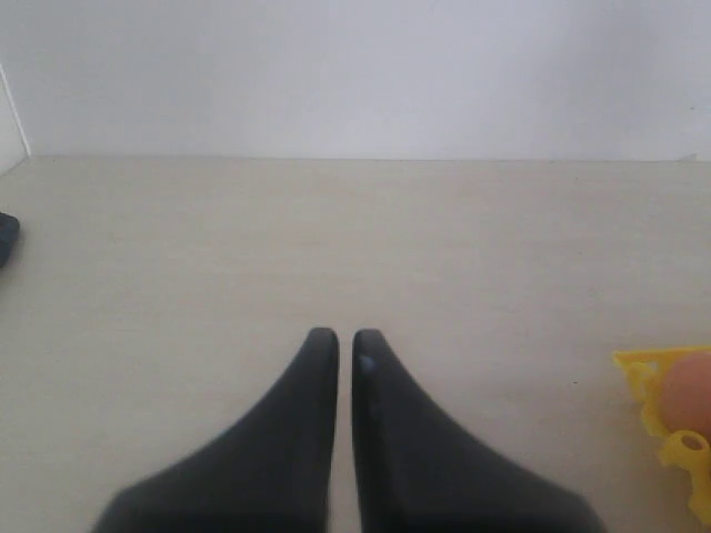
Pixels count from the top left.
Which one is more in the foreground, the point at x=258, y=109 or the yellow tray at pixel x=641, y=372? yellow tray at pixel x=641, y=372
how much deeper in the frame is the point at x=104, y=192 than the point at x=584, y=339
In inches, please. Digits only. 8.8
what depth is the point at x=231, y=131 at
In inches, please. Digits only. 27.1
Give the depth of the point at x=188, y=42 relative to the camera. In inches, please. Digits only. 24.8
Taking depth into account, what's the distance between the point at x=243, y=163 and the yellow tray at pixel x=641, y=372 in inches? Digits only. 20.0
Is the point at x=282, y=52 nearer than 10 inches to the camera or not? Return a boolean. False
